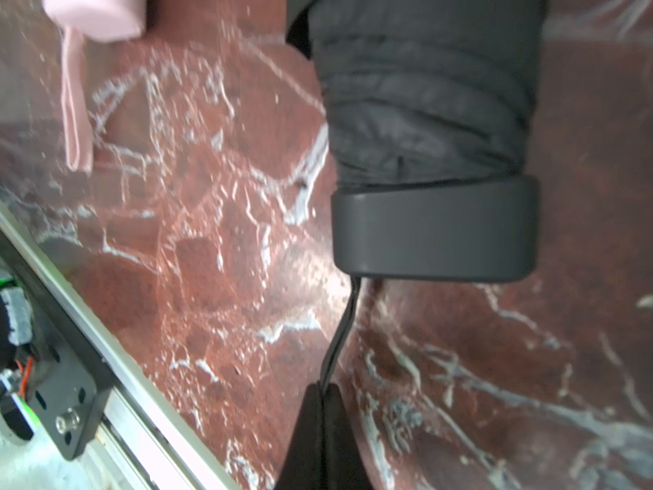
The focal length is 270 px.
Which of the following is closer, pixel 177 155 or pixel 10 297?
pixel 177 155

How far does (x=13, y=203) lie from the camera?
0.20 metres

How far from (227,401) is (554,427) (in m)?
0.13

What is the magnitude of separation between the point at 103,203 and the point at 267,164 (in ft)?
0.39

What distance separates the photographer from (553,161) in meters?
0.08

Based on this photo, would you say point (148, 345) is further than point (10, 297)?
No

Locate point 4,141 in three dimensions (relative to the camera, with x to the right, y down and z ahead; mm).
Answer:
(-246, -74, 203)

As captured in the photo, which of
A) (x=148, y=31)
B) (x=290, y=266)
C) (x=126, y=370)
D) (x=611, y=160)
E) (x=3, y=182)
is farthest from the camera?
(x=3, y=182)

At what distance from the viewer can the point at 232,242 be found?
12.6 centimetres

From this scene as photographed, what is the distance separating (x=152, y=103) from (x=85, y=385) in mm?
160

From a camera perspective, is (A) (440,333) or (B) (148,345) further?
(B) (148,345)

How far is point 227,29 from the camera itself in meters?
0.12

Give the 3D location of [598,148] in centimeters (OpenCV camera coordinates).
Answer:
(7.4, -2.4, 7.6)

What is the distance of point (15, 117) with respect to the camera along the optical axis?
193 mm

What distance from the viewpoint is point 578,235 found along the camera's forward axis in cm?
8.0

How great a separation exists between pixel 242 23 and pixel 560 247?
0.14 meters

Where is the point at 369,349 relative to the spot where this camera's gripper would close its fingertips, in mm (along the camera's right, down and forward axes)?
(18, -12, 10)

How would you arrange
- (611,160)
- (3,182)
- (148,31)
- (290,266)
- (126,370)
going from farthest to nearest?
1. (3,182)
2. (126,370)
3. (148,31)
4. (290,266)
5. (611,160)

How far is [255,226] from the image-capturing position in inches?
4.77

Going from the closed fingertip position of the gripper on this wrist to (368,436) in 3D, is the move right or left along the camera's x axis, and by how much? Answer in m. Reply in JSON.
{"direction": "right", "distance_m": 0.018}

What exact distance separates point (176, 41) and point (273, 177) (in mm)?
83

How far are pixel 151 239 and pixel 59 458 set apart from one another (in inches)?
7.05

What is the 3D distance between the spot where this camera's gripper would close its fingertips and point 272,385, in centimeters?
3.8

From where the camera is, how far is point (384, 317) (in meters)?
0.10

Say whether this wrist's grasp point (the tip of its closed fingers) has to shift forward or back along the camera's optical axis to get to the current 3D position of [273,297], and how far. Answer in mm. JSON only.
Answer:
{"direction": "forward", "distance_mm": 25}

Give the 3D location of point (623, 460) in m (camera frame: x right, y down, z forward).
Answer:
(0.084, 0.057, 0.080)

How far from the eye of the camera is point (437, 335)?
96 mm
